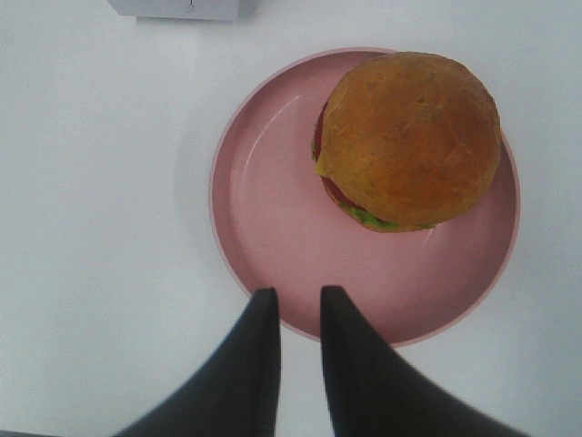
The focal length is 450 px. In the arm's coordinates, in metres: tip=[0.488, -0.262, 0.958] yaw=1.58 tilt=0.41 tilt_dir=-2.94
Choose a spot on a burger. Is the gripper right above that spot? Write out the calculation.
Burger: at (406, 146)
Where the gripper would land: (307, 256)
Offset right in the image: about 0.054 m
Offset up in the image: about 0.066 m
Image right, in the arm's axes = (cos(yaw), sin(yaw)) = (cos(1.58), sin(1.58)) = (-0.009, 1.000)
Image up, in the arm's axes = (-sin(yaw), cos(yaw)) = (-1.000, -0.009)
Move = offset right * image right + offset up * image up = 0.054 * (-0.009, 1.000) + 0.066 * (-1.000, -0.009) = (-0.066, 0.053) m
Goal = tip + move = (0.488, -0.262) + (-0.066, 0.053) = (0.422, -0.209) m
Length of the move = sqrt((-0.066)^2 + 0.053^2) = 0.085 m
Lined up (within 0.02 m)? 0.085 >= 0.02, so no
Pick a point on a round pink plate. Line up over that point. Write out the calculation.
Round pink plate: at (285, 238)
Where the gripper would land: (307, 256)
Offset right in the image: about -0.016 m
Offset up in the image: about 0.012 m
Image right, in the arm's axes = (cos(yaw), sin(yaw)) = (cos(1.58), sin(1.58)) = (-0.009, 1.000)
Image up, in the arm's axes = (-sin(yaw), cos(yaw)) = (-1.000, -0.009)
Move = offset right * image right + offset up * image up = -0.016 * (-0.009, 1.000) + 0.012 * (-1.000, -0.009) = (-0.012, -0.016) m
Goal = tip + move = (0.488, -0.262) + (-0.012, -0.016) = (0.476, -0.278) m
Length of the move = sqrt((-0.012)^2 + (-0.016)^2) = 0.02000 m
Already lined up (within 0.02 m)? 0.02000 >= 0.02, so no
